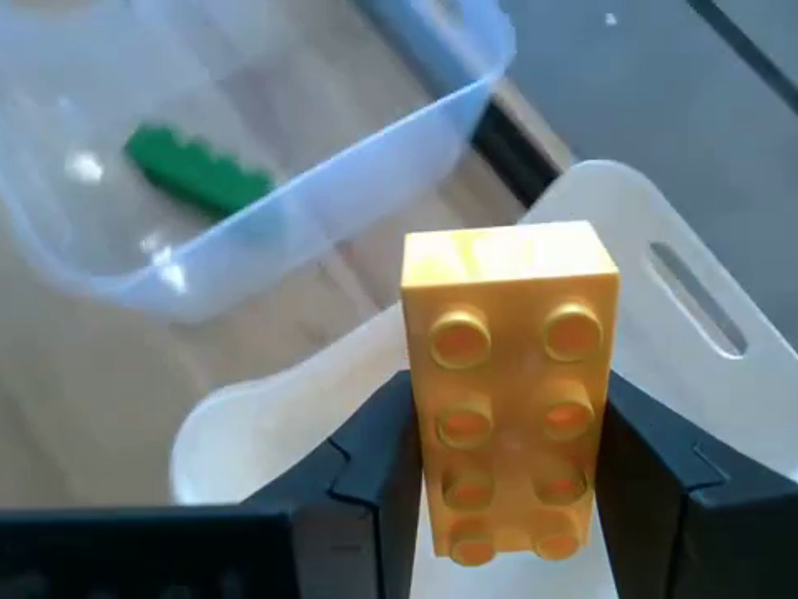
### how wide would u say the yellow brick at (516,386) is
Looks like 3.0 cm.

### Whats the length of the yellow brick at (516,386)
Estimated 5.9 cm.

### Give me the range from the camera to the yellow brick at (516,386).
Roughly 8.3 cm from the viewpoint.

